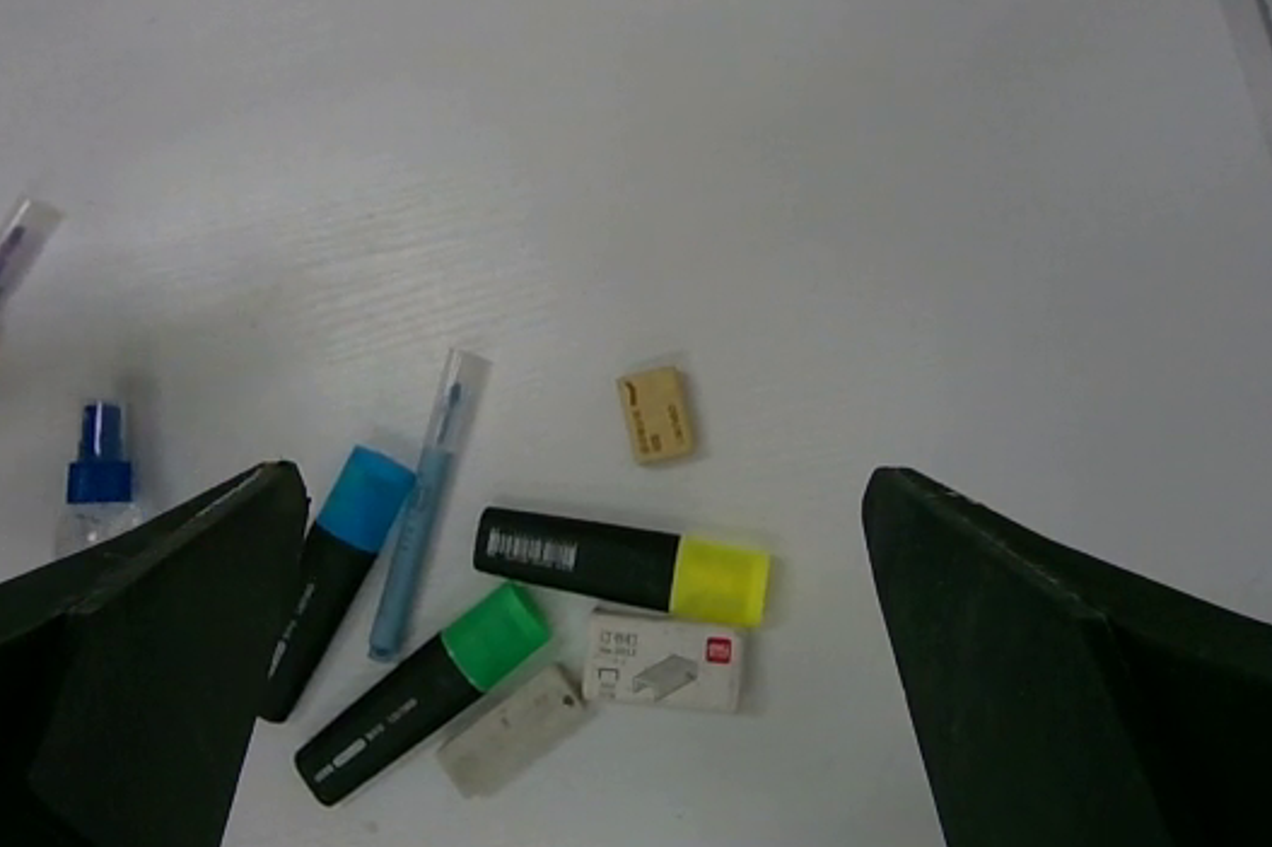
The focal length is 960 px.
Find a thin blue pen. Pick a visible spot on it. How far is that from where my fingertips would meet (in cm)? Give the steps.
Where the fingertips would meet: at (578, 486), depth ≈ 14.9 cm
Thin blue pen: at (467, 370), depth ≈ 36.1 cm
Ahead = object depth − fingertip depth = 36.1 − 14.9 = 21.2 cm
Right of the fingertips ≈ -4.2 cm
Down from the fingertips ≈ -1.4 cm
Total distance = √(ahead² + right² + down²) = √(21.2² + (-4.2)² + (-1.4)²) = 21.7 cm
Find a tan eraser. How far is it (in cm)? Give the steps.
Position in the image: (652, 399)
Edges: (647, 372), (668, 459)
Apparent span = √((668 − 647)² + (459 − 372)²) = 89 px
Real span ≈ 3.2 cm
Depth = focal length × real span / apparent span = 960 × 3.2 / 89 = 34.5 cm
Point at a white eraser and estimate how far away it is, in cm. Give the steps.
Position in the image: (643, 659)
Edges: (588, 654), (742, 670)
Apparent span = √((742 − 588)² + (670 − 654)²) = 155 px
Real span ≈ 5.3 cm
Depth = focal length × real span / apparent span = 960 × 5.3 / 155 = 32.8 cm
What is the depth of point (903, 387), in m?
0.343
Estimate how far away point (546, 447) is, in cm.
35.6
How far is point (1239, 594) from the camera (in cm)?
32.0
